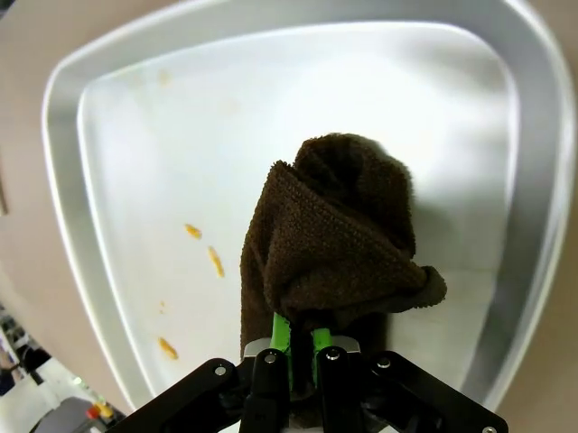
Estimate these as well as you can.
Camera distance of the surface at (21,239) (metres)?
0.358
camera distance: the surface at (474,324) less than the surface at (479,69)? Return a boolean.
false
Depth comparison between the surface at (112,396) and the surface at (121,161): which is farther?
surface at (112,396)
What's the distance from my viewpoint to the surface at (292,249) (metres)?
0.115
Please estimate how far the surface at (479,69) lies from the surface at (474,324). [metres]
0.109
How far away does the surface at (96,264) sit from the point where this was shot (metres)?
0.235
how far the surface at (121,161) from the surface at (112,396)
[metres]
0.397
